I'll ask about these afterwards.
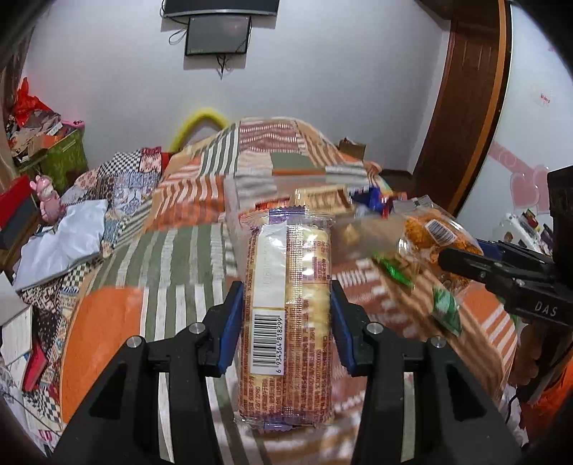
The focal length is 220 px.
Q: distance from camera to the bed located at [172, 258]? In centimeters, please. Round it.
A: Estimated at 26cm.
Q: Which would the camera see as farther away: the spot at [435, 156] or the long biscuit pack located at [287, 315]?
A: The spot at [435, 156] is further.
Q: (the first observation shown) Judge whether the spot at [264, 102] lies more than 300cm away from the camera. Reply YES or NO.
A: NO
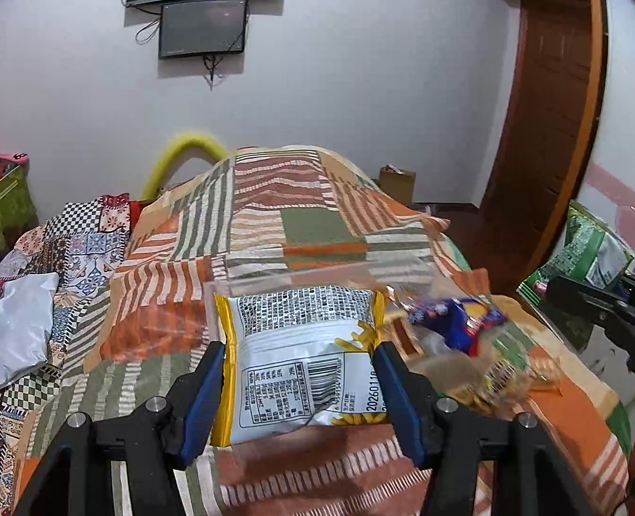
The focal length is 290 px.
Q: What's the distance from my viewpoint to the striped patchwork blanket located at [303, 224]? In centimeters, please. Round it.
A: That's 48cm.
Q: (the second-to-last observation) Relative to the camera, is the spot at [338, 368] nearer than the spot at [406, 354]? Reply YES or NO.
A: NO
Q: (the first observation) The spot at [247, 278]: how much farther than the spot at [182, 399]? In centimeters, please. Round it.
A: Roughly 6cm.
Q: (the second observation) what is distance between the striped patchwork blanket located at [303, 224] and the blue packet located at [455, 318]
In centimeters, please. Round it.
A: They're about 32cm apart.
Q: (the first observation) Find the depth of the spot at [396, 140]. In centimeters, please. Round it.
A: Roughly 190cm.
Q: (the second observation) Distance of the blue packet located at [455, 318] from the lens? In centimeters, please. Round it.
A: Roughly 21cm from the viewpoint.
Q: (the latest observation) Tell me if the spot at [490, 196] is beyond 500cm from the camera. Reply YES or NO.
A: NO
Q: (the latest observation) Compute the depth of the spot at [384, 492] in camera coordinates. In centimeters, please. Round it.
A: Close to 16cm.
